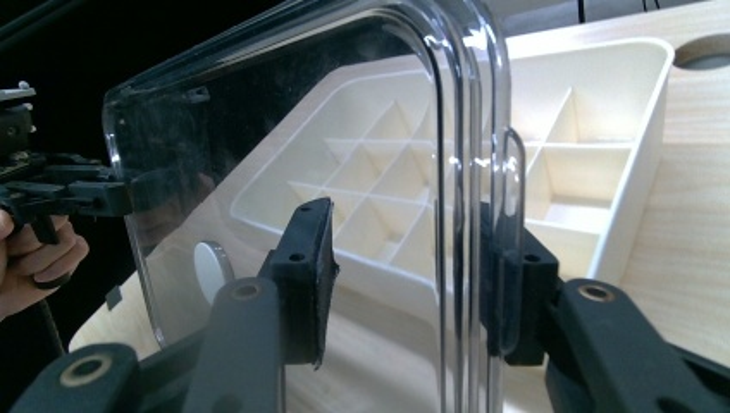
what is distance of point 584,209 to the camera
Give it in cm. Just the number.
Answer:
25
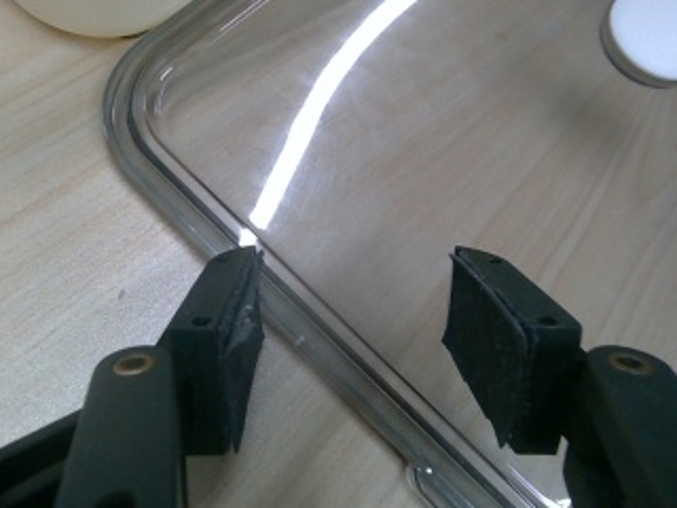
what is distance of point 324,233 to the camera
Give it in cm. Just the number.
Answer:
13
